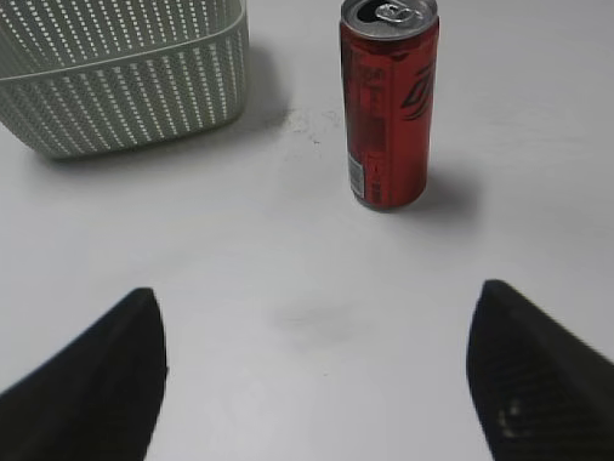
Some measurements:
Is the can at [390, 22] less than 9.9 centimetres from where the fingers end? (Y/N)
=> N.
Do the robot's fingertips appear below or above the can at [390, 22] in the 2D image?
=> Below.
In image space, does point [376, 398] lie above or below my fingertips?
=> Below.
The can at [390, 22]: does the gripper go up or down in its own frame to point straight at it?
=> Up.
